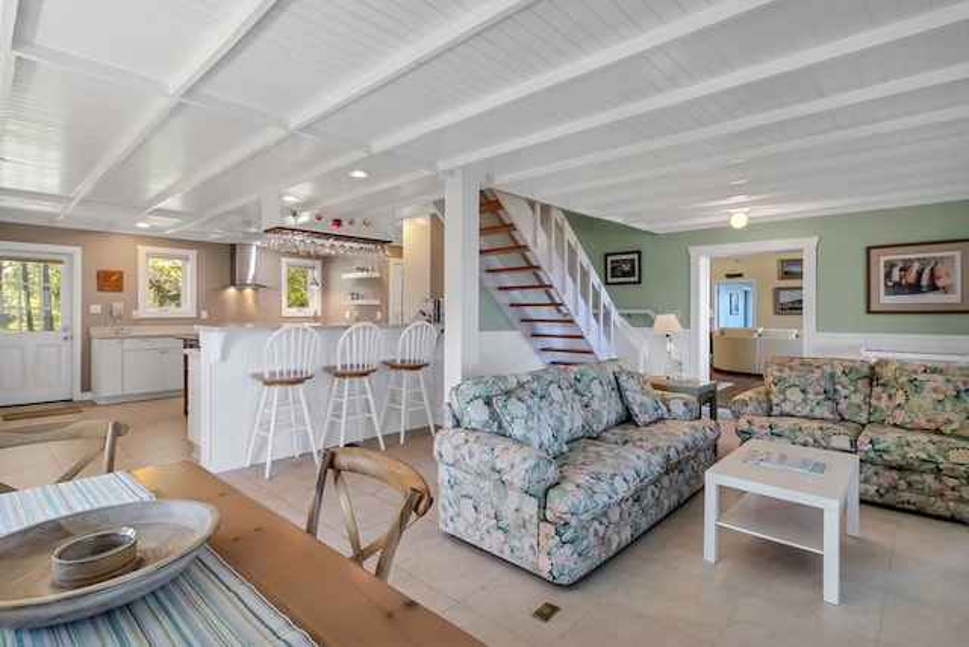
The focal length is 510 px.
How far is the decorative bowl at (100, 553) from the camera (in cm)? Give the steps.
Opposite edges: (51, 568), (138, 547)
Physical size ≈ 14.8 cm
Apparent size = √((138 − 51)² + (568 − 547)²) = 89 px
Distance = focal length × physical size ÷ apparent size = 510 × 14.8 ÷ 89 = 84.8 cm
